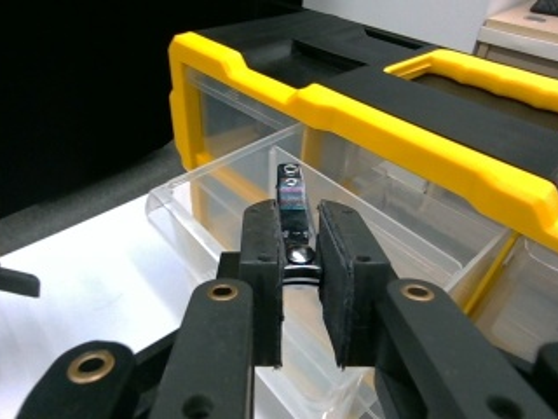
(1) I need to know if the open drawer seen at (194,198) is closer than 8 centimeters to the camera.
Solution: no
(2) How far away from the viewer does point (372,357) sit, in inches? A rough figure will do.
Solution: 3 inches, roughly.
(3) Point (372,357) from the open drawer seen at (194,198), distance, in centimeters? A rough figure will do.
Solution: Roughly 14 centimeters in a straight line.
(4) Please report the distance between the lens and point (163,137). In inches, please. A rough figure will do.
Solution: Close to 63 inches.
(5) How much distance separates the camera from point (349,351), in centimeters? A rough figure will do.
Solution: 8 centimeters or so.
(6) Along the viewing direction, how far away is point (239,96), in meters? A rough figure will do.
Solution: Approximately 0.25 meters.
